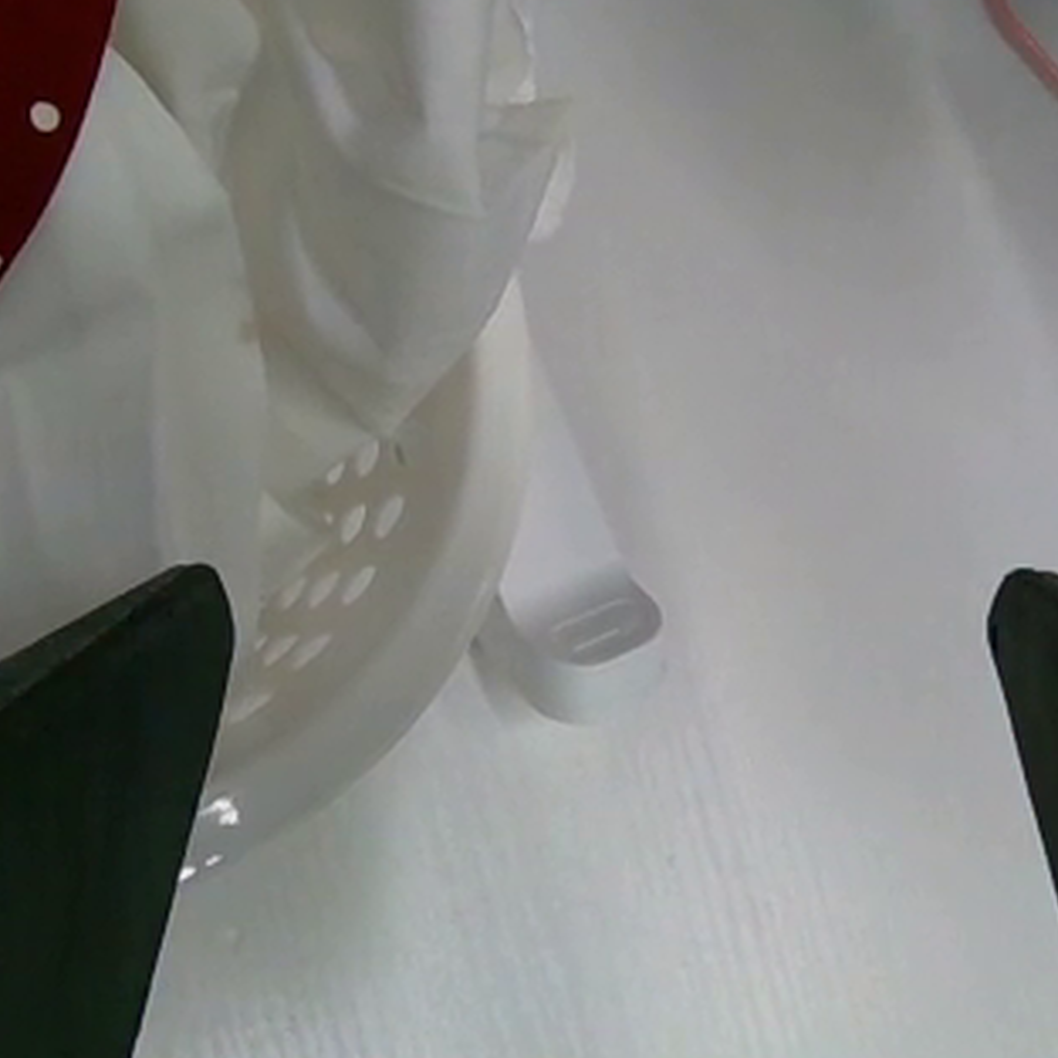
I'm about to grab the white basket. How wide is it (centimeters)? 2.4 centimetres
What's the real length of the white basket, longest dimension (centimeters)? 8.0 centimetres
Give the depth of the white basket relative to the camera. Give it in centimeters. 17.5 centimetres
